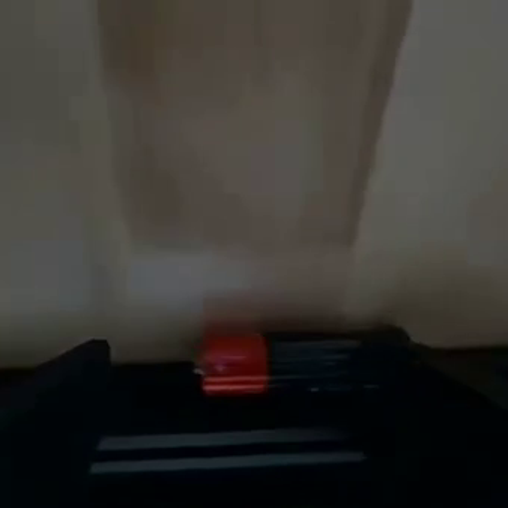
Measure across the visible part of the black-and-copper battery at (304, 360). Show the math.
Physical span ≈ 1.4 cm
Opposite edges: (304, 333), (306, 391)
Span in the image = √((306 − 304)² + (391 − 333)²) = 58 px
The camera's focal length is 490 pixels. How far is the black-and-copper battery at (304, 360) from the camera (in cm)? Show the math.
Distance from the camera = focal length × physical span ÷ span in the image = 490 × 1.4 ÷ 58 = 11.8 cm
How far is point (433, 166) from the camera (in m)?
0.089
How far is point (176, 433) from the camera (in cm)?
12.0
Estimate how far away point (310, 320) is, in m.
0.119
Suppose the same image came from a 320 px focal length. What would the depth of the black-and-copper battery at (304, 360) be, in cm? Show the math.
Distance from the camera = focal length × physical span ÷ span in the image = 320 × 1.4 ÷ 58 = 7.7 cm
